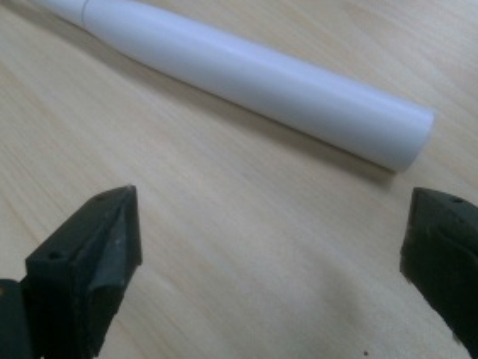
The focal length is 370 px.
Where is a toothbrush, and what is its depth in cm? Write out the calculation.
Pixel: (235, 62)
Opposite edges: (196, 87), (218, 30)
Apparent size = √((218 − 196)² + (87 − 30)²) = 61 px
Real size ≈ 2.5 cm
Depth = focal length × real size ÷ apparent size = 370 × 2.5 ÷ 61 = 15.2 cm
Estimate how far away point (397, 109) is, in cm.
13.6
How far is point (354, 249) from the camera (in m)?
0.135
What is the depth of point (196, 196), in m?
0.141
